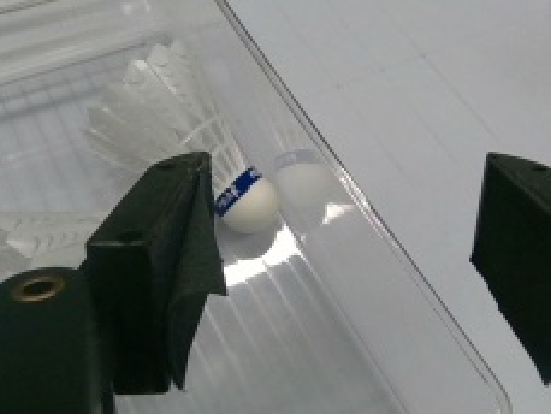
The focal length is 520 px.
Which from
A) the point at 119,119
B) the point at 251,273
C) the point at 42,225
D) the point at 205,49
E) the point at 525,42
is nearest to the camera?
the point at 42,225

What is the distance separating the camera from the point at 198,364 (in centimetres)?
20.8

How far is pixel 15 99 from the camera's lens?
0.272 meters

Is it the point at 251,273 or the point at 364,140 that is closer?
the point at 251,273

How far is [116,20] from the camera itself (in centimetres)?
30.5

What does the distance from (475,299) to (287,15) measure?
19.8 centimetres

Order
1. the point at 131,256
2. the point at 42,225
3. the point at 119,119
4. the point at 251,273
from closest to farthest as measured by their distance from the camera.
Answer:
1. the point at 131,256
2. the point at 42,225
3. the point at 119,119
4. the point at 251,273

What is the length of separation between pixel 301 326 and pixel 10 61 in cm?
20.5

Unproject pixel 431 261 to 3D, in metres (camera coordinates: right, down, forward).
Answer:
(0.073, 0.025, 0.238)

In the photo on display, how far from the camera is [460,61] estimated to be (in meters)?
0.307

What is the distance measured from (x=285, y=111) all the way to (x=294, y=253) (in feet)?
0.271

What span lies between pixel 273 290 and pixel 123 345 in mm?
146

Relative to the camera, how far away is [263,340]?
0.214 m

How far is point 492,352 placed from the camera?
0.217m

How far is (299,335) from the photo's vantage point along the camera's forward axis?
216mm

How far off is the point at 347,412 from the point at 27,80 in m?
0.225

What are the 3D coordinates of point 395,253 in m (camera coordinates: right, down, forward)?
(0.037, 0.014, 0.156)

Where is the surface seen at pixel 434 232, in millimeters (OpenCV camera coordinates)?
(77, 12, 247)

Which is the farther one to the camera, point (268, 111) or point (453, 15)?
point (453, 15)

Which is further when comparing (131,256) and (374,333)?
(374,333)

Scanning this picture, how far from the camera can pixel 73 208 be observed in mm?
243

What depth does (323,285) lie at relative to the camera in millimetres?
229

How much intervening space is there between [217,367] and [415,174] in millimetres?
136
